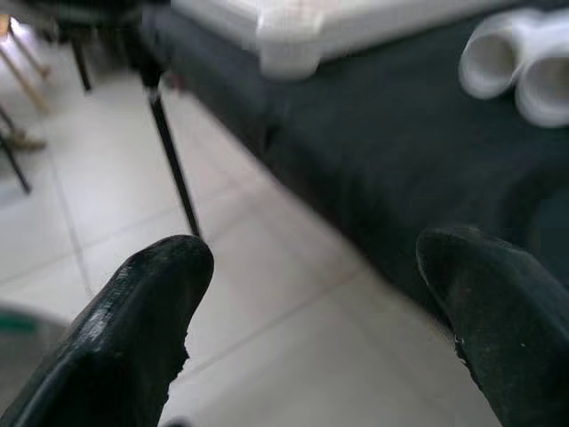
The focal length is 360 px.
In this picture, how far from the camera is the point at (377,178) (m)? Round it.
0.21m
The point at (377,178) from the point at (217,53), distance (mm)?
236mm
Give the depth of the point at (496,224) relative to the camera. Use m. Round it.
0.18m
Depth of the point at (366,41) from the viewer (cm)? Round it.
36cm
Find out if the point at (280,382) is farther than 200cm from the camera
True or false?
false
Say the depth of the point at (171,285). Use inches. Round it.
3in
